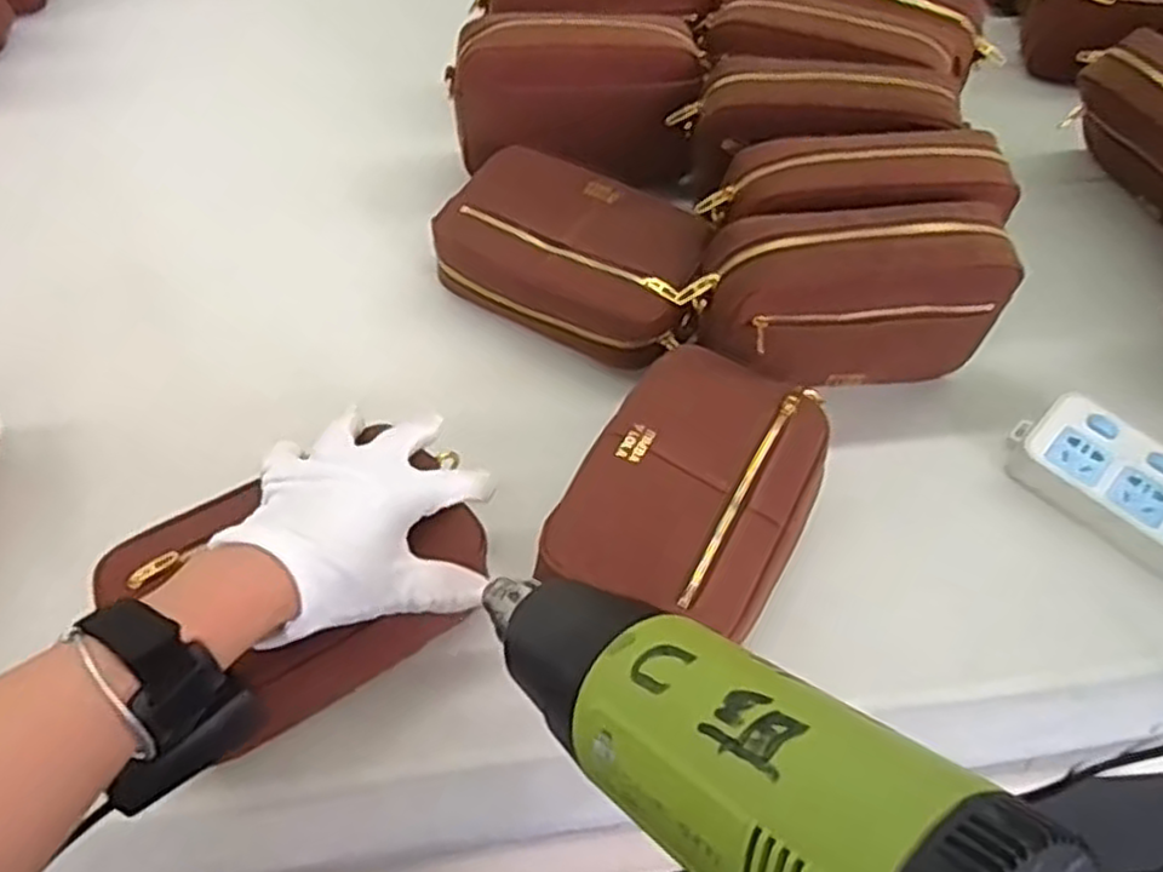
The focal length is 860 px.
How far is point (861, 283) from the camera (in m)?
0.536
